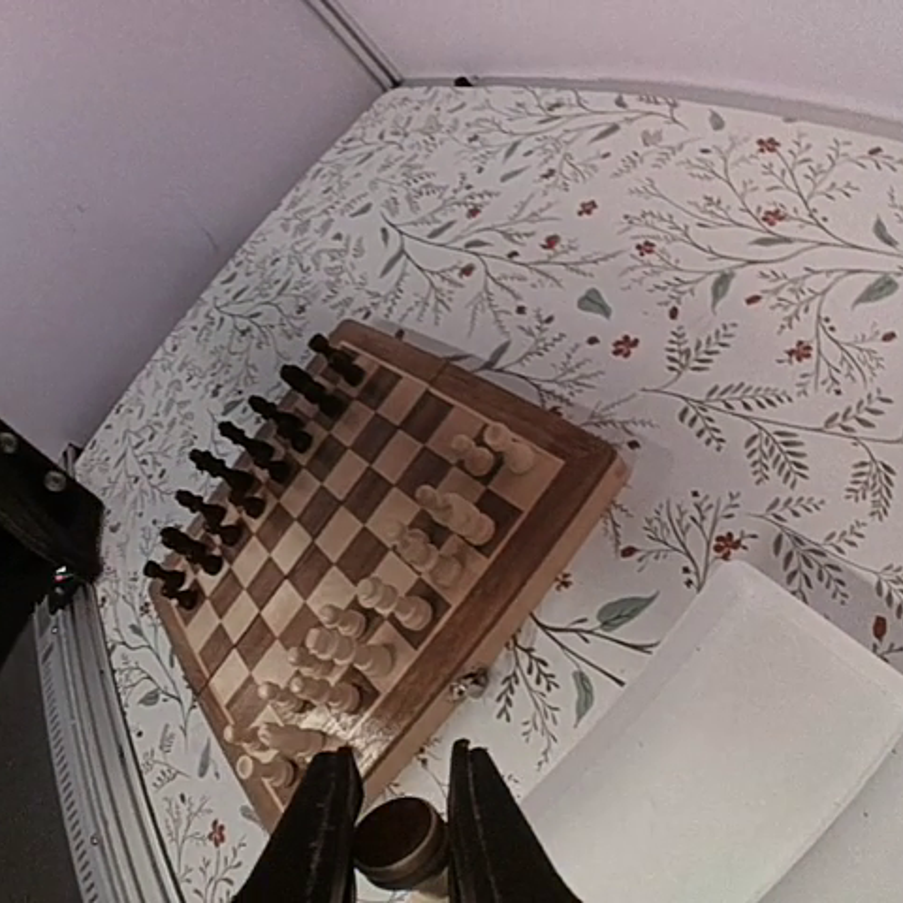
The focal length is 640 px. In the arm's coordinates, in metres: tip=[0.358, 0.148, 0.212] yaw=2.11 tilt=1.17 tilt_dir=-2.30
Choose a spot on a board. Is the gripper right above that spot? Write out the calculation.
Board: pixel (540, 544)
Spot straight below the gripper: (400, 775)
Gap right in the image ≈ -0.041 m (measured parallel to the ground, though from here the point appears right of the landing spot)
Gap up in the image ≈ 0.130 m
Image right, in the arm's axes = (cos(yaw), sin(yaw)) = (cos(2.11), sin(2.11)) = (-0.513, 0.858)
Image up, in the arm's axes = (-sin(yaw), cos(yaw)) = (-0.858, -0.513)
Move = gap right * image right + gap up * image up = -0.041 * (-0.513, 0.858) + 0.130 * (-0.858, -0.513) = (-0.091, -0.102) m
Goal = tip + move = (0.358, 0.148) + (-0.091, -0.102) = (0.267, 0.046) m
Length of the move = sqrt((-0.091)^2 + (-0.102)^2) = 0.137 m
Lined up (within 0.02 m)? 0.137 >= 0.02, so no
